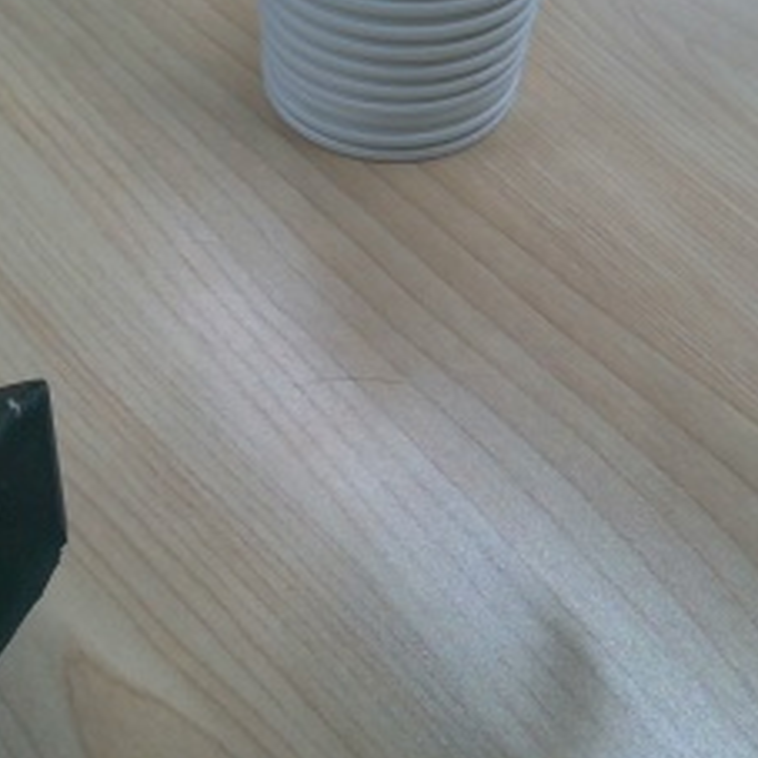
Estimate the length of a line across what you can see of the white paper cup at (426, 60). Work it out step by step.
Actual span ≈ 6.7 cm
Endpoints: (262, 60), (522, 60)
Span in the image = 522 - 262 = 260 px
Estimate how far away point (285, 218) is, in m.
0.182
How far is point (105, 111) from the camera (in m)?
0.201
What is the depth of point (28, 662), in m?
0.128
